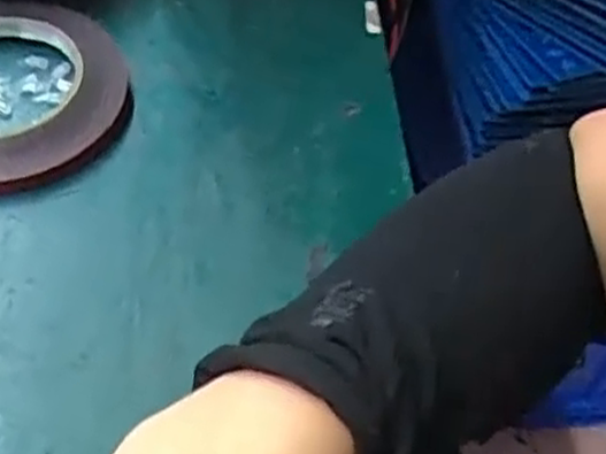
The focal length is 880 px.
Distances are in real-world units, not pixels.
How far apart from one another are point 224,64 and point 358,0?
89 mm

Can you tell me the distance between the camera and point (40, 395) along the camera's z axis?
328mm

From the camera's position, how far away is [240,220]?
0.384 m

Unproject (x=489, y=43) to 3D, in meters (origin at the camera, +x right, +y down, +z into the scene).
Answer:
(0.173, -0.172, 0.837)

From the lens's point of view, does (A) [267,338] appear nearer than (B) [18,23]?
Yes

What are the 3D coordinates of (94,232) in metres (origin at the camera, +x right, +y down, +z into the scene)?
(-0.090, 0.003, 0.378)

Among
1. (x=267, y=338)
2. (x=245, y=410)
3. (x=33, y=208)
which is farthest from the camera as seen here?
(x=33, y=208)

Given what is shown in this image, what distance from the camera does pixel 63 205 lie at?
1.261 ft

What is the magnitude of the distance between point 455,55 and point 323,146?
1.538 feet

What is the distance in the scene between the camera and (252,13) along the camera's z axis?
1.566 feet

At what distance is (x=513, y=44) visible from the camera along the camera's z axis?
80.5cm

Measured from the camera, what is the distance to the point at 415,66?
85.7 cm

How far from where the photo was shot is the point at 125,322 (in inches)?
13.97

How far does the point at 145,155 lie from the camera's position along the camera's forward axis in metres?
0.404

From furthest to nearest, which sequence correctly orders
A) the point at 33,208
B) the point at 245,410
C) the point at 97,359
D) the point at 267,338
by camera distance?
the point at 33,208 → the point at 97,359 → the point at 267,338 → the point at 245,410

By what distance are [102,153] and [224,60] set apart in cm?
8.9

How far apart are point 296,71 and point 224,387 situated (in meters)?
0.233

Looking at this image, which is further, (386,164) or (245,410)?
(386,164)

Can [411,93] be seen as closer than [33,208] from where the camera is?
No

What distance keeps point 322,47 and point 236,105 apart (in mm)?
63

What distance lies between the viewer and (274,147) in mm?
410

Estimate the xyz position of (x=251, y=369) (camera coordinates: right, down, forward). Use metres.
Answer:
(-0.015, 0.041, 0.256)

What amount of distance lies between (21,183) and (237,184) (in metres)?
0.097
